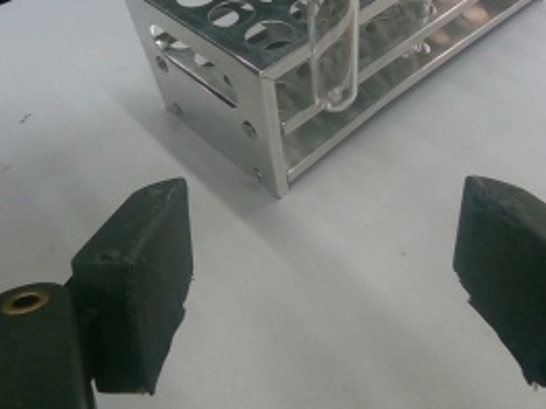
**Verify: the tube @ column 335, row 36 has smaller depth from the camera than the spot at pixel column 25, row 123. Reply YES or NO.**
YES

